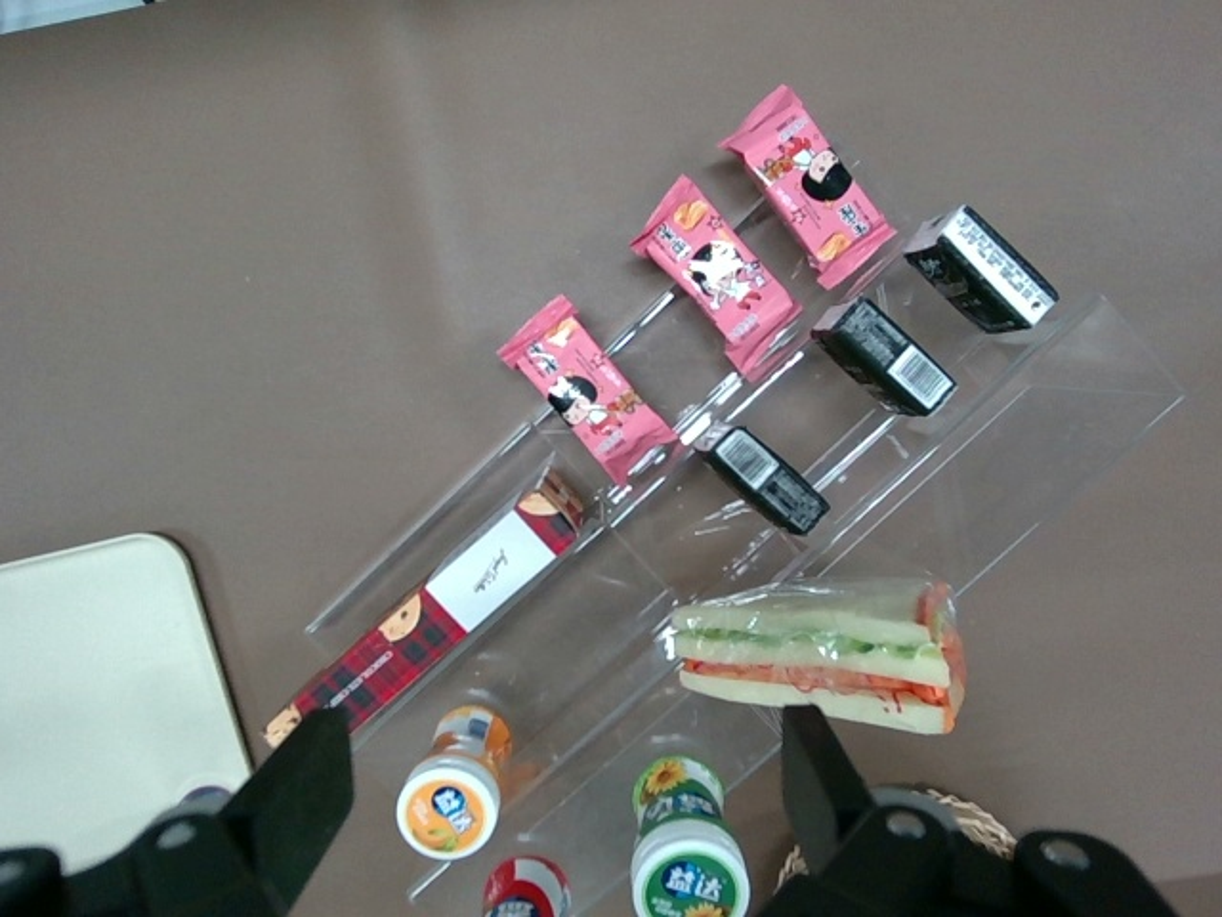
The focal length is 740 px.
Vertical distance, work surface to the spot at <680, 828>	22 cm.
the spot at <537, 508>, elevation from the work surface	11 cm.
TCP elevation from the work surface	40 cm.
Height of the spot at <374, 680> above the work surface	11 cm.
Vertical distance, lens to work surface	55 cm.
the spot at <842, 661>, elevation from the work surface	23 cm.
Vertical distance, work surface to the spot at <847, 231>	7 cm.
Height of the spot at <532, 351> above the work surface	7 cm.
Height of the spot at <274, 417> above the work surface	0 cm.
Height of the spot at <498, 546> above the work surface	11 cm.
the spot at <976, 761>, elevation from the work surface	0 cm.
